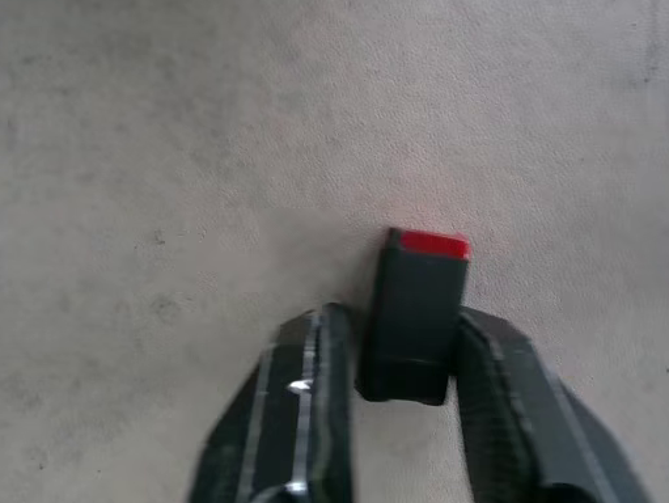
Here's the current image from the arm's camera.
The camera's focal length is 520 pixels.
how far away is pixel (43,359) from the camera in this shot
(A) 3.9 inches
(B) 8.4 inches
(A)
how far away is pixel (562,102) from the camera in this shot
(A) 7.9 inches
(B) 3.9 inches
(C) 16.0 inches
(D) 32.7 inches
(B)
how far away is pixel (126,392) from the camera in this shot
(A) 7.8 inches
(B) 5.6 inches
(C) 4.0 inches
(C)
how far away is pixel (508,176) from the camera in this shot
(A) 3.9 inches
(B) 18.1 inches
(C) 39.0 inches
(D) 8.4 inches
(A)
how far away is pixel (661,265) from the camera in this shot
(A) 4.0 inches
(B) 6.3 inches
(A)
how far away is pixel (377,164) from the camera in this shot
(A) 3.9 inches
(B) 2.6 inches
(A)
How far does pixel (562,102) sit from pixel (508,176)?
(A) 0.7 inches
(B) 1.3 inches
(A)
distance camera pixel (259,432)
(A) 4.2 inches
(B) 2.4 inches
(B)
